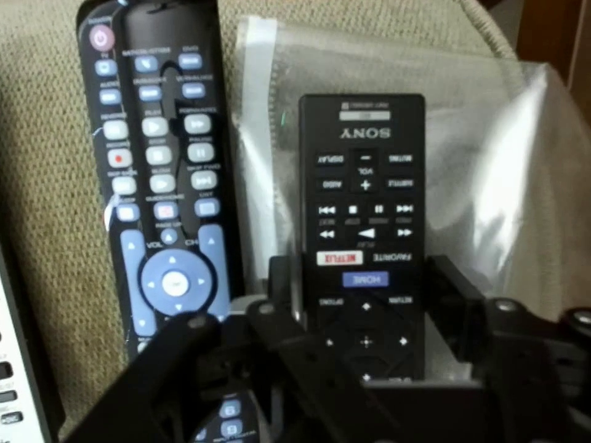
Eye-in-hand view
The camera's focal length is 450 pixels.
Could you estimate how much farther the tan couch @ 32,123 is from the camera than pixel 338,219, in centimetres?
3.0
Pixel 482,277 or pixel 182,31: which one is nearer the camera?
pixel 182,31
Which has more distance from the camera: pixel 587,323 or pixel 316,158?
pixel 316,158
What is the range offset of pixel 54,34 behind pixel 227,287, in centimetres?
4.0
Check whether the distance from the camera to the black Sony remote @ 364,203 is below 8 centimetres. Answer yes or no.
no
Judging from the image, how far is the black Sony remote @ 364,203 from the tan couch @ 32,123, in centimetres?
14.4
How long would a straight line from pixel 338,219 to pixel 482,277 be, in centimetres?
7.0
